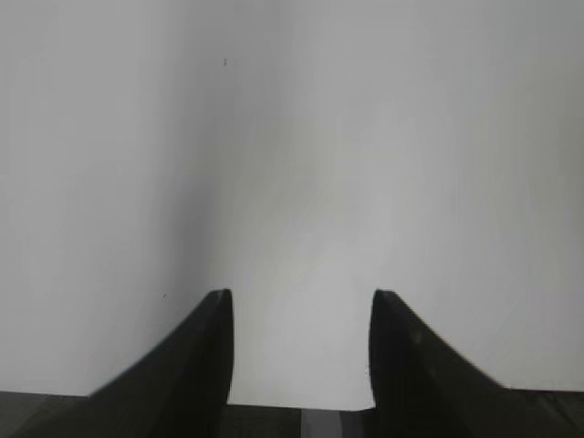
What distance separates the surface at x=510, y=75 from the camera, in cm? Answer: 26.7 cm
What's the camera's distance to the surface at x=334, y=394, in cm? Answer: 28.4 cm
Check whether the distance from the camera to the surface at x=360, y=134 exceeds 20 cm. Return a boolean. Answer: True
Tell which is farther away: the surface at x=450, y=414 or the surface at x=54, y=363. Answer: The surface at x=54, y=363
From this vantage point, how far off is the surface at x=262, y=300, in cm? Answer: 28.2 cm
